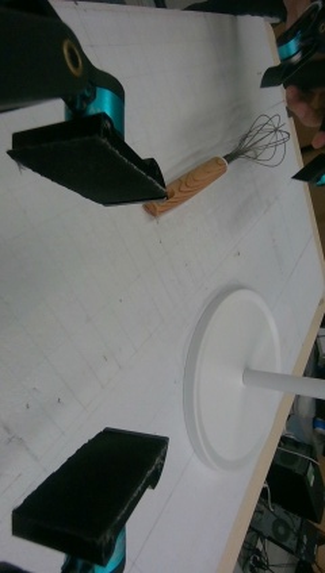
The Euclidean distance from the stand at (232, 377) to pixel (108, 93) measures 0.30 m.
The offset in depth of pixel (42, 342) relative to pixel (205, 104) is -0.14 m.
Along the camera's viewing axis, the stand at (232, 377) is 0.32 m out.
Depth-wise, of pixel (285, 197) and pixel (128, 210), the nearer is pixel (128, 210).
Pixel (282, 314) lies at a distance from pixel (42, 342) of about 0.38 m.
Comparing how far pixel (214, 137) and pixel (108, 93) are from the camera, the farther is pixel (214, 137).
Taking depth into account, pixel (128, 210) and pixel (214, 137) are 0.17 m apart.
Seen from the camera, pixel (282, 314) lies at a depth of 0.46 m.
